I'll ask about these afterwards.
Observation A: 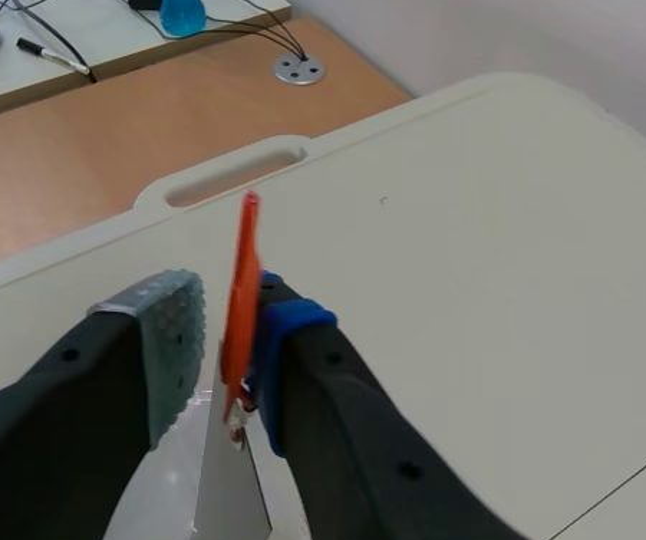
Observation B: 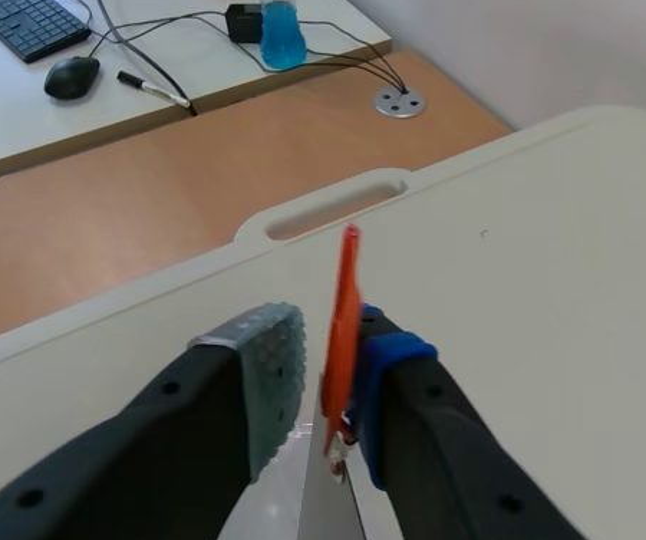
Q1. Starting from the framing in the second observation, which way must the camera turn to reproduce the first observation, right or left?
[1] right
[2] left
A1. [1]

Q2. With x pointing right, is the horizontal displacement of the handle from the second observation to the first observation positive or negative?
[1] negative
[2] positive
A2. [1]

